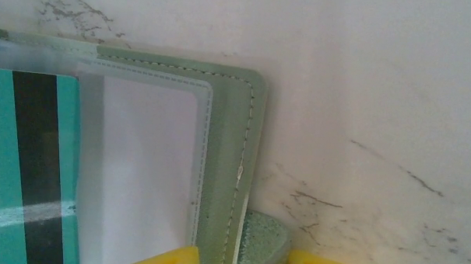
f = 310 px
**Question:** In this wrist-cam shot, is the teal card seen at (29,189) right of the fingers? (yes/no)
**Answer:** no

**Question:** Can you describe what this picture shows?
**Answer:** A pale green stitched wallet or holder with a clear plastic window lies on a white, marble-patterned surface. A teal card-like item with a black stripe shows at the left, and yellow tips, probably the gripper's, poke in along the bottom edge.

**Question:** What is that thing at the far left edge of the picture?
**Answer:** It looks like a teal card with a wide black stripe running down it.

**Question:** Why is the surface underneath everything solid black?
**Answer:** It isn't black; the surface is whitish with dark, marble-like veins.

